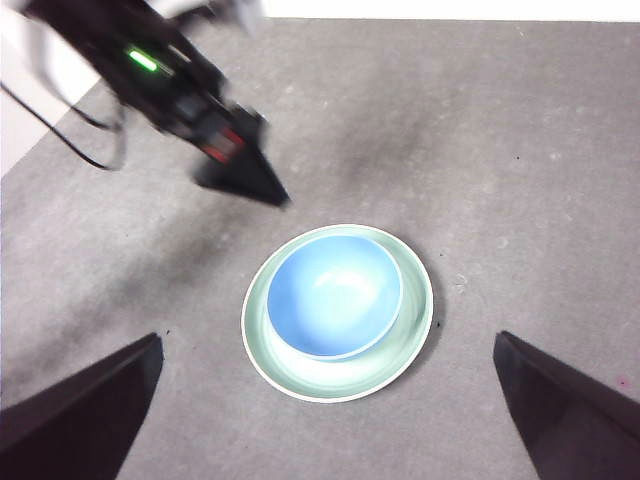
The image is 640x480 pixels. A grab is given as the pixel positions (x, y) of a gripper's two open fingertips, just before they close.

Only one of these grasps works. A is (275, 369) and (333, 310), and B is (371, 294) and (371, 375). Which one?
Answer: A

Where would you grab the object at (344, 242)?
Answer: [[267, 338], [328, 310]]

